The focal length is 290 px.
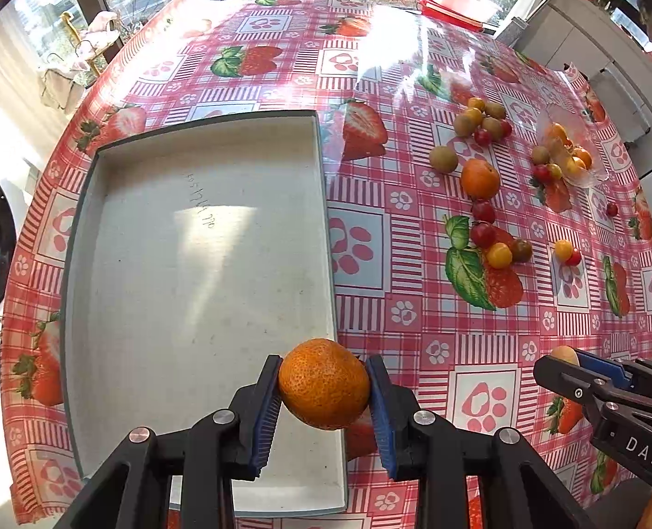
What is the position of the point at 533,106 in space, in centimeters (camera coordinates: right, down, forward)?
(32.6, -26.1, 31.3)

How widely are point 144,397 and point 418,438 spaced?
7.83 inches

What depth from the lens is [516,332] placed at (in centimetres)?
20.6

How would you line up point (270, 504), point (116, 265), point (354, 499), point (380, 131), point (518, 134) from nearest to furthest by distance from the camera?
point (270, 504), point (354, 499), point (116, 265), point (380, 131), point (518, 134)

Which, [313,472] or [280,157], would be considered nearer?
[313,472]

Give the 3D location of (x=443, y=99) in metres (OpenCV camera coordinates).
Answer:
(0.139, -0.202, 0.282)

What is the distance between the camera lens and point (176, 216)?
0.685 feet

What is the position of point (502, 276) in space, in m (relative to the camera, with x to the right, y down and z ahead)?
(0.158, 0.007, 0.221)

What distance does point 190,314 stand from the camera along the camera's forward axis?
0.617 feet

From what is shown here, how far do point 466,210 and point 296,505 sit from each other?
27.2cm

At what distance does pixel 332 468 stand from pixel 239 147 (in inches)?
10.56

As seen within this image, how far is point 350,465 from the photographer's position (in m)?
0.169

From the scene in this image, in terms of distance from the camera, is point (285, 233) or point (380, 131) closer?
point (285, 233)

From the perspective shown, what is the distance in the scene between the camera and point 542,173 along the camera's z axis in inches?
9.79

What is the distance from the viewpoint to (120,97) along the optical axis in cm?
23.1

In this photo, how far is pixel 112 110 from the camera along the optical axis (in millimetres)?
225

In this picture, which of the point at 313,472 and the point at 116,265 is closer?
the point at 313,472

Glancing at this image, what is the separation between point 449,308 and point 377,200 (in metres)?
0.105

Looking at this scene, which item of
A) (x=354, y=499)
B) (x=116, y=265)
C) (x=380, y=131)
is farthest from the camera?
(x=380, y=131)

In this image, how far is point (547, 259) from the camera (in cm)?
23.0

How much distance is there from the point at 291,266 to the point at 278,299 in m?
0.026

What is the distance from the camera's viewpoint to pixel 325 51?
29.5 centimetres

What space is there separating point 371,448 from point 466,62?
51.2 cm
